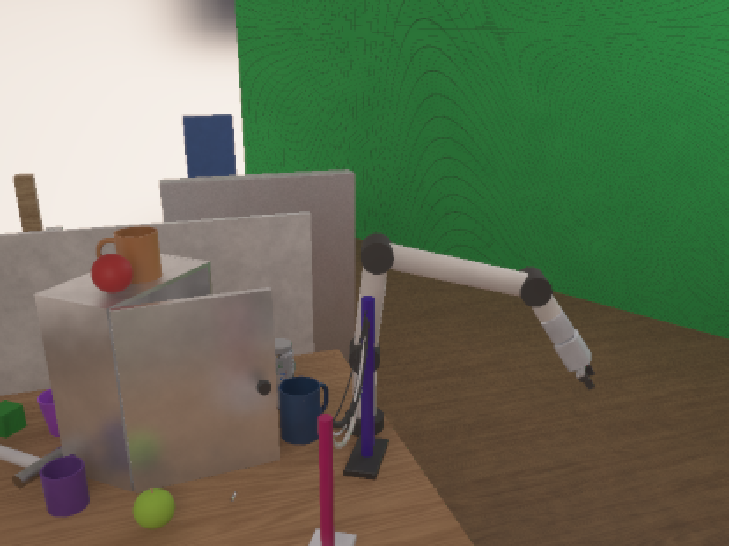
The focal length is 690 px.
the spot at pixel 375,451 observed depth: 1.33 metres
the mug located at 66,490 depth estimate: 1.15 metres
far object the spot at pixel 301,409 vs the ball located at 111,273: the spot at pixel 301,409
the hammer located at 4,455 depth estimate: 1.31 metres
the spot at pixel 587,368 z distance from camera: 1.42 metres
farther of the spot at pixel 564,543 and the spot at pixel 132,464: the spot at pixel 564,543
